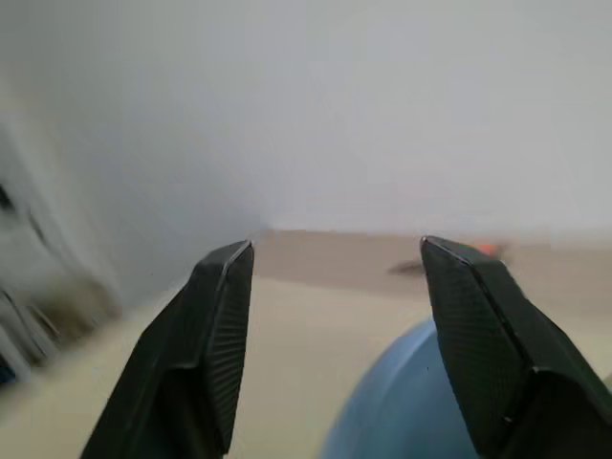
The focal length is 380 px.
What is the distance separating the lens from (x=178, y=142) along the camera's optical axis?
2.848ft

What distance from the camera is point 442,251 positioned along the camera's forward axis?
87mm

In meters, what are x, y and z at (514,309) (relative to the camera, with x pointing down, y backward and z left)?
(0.014, -0.064, -0.036)

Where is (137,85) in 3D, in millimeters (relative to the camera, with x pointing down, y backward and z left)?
(-327, -853, 373)

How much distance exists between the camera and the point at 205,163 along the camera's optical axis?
85.8cm

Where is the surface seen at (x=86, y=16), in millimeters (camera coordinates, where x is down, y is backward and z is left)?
(-475, -834, 479)

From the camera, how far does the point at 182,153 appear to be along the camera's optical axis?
877mm

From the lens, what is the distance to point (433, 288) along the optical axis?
95mm

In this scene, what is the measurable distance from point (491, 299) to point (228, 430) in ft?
0.175

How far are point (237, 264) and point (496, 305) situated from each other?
1.98 inches

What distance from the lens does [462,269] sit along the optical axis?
2.97 inches

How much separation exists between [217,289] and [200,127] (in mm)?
814

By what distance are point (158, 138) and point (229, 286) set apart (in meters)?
0.910

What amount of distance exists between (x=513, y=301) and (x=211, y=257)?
5.8cm

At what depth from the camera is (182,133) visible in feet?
2.791

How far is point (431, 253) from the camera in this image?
9.6cm

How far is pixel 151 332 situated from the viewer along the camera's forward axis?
64 mm
